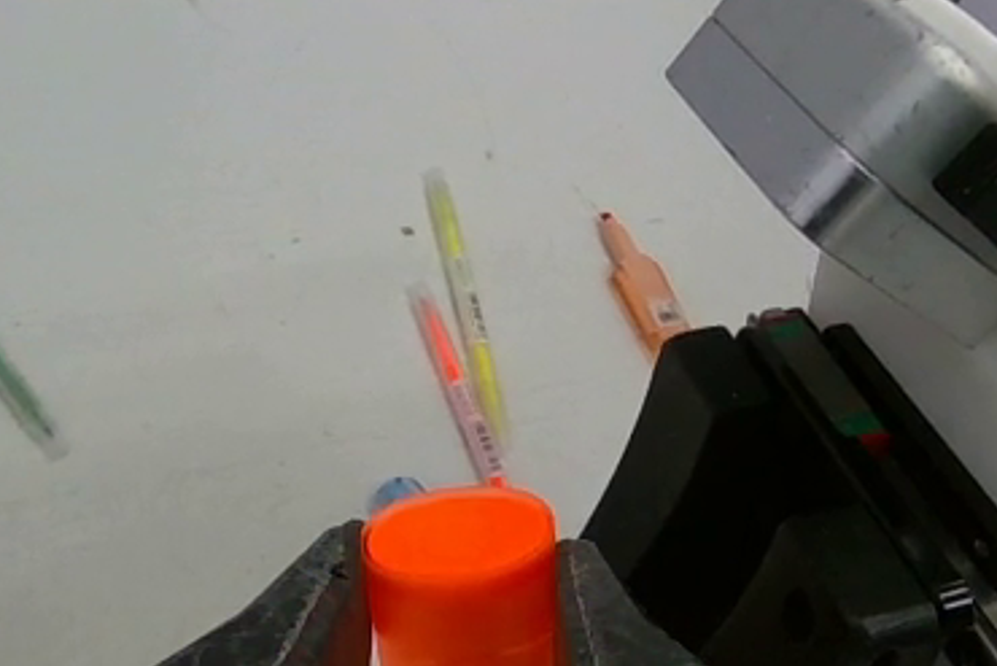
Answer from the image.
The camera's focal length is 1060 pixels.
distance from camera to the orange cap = 13.5 centimeters
